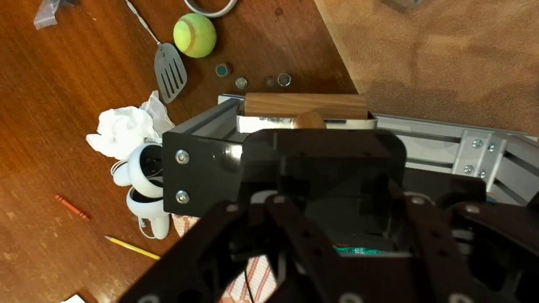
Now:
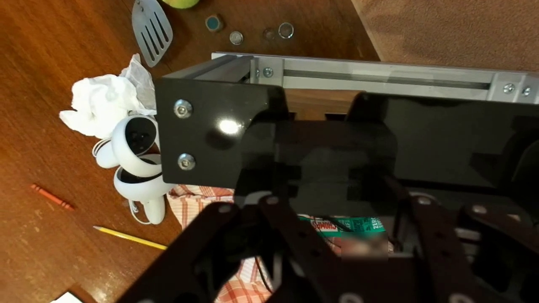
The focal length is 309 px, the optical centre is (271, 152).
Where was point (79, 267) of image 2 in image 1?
[89, 273]
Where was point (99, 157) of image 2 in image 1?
[116, 175]
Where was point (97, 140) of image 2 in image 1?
[116, 161]
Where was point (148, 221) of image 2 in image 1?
[153, 236]
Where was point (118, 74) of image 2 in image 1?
[138, 106]
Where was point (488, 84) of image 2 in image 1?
[459, 138]
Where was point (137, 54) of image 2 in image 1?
[156, 91]
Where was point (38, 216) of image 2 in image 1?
[58, 223]
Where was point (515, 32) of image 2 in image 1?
[486, 93]
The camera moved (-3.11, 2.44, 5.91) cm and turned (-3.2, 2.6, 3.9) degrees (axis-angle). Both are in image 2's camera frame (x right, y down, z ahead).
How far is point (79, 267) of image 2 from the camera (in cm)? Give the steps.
Match in image 1: (89, 273)
Lens distortion: small
Corrected for the turn = (89, 273) rotated by (3.2, -2.6, -3.9) degrees = (82, 269)
Disparity in x = 82 - 79 = 3 px, too small to triangulate
Depth: about 62.5 cm
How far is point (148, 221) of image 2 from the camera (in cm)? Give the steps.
Match in image 1: (153, 236)
Lens distortion: small
Corrected for the turn = (153, 236) rotated by (3.2, -2.6, -3.9) degrees = (144, 227)
Disparity in y = 227 - 221 = 6 px, too small to triangulate
Depth: about 56.4 cm
